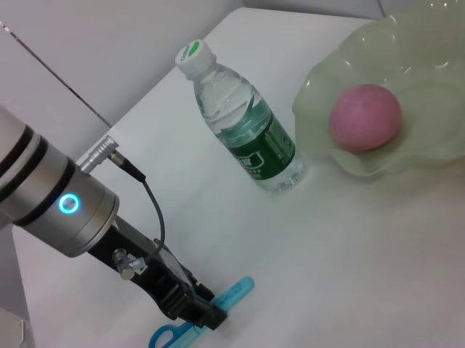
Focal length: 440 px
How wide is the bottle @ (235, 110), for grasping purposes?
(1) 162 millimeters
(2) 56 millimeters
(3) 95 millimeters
(2) 56 millimeters
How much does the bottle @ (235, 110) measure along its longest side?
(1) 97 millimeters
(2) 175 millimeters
(2) 175 millimeters
